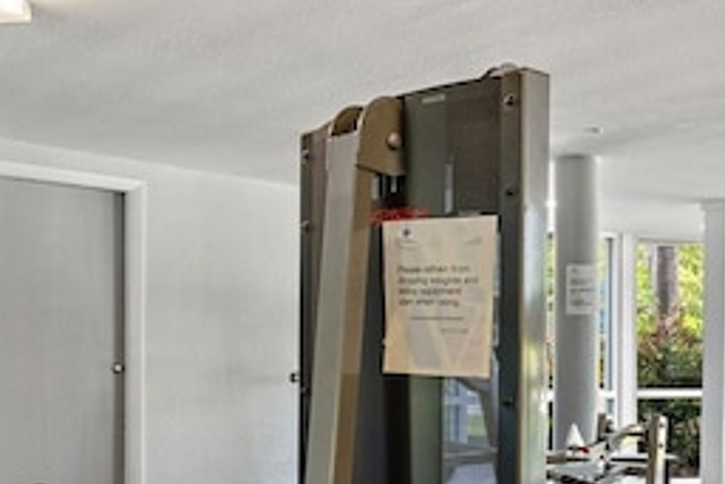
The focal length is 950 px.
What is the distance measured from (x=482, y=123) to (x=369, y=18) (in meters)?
1.91

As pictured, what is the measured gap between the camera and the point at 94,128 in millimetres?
4852

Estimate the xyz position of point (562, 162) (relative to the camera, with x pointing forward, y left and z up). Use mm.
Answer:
(5785, -1148, 439)

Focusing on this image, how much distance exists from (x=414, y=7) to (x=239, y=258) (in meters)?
3.32

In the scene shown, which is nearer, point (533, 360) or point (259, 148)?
point (533, 360)

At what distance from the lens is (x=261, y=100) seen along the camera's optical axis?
4.35 meters

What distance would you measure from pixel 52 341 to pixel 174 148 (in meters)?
1.29

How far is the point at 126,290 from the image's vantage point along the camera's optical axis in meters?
5.66

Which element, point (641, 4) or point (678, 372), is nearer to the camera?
point (641, 4)

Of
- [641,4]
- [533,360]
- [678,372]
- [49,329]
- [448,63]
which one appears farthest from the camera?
[678,372]

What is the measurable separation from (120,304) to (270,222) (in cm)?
126

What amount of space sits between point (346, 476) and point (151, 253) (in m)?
4.54

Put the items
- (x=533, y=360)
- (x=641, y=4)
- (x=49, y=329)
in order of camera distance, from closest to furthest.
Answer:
(x=533, y=360), (x=641, y=4), (x=49, y=329)

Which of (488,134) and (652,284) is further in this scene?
(652,284)

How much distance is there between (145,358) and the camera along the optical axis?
5.60 m

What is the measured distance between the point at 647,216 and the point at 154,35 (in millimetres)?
5787

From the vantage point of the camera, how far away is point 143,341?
559 cm

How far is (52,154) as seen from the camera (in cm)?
530

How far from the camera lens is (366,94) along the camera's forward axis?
168 inches

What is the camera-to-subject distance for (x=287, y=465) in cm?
646

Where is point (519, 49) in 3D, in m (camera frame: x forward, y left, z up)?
(3.65, -0.56, 0.68)

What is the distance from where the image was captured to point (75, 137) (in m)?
5.05

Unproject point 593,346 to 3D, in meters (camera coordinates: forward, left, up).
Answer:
(5.75, -1.36, -0.64)
